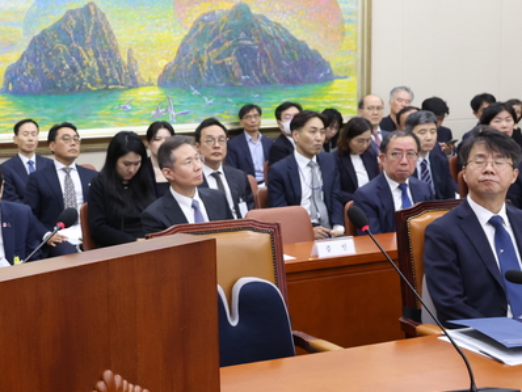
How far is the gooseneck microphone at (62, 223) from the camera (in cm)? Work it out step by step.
Edges: (22, 260), (78, 214)
Physical size across the view ≈ 25.7 cm
Size in the image = √((78 - 22)² + (260 - 214)²) = 72 px
Focal length ≈ 810 px
Distance from the camera = focal length · physical size / size in the image = 810 · 25.7 / 72 = 289.1 cm
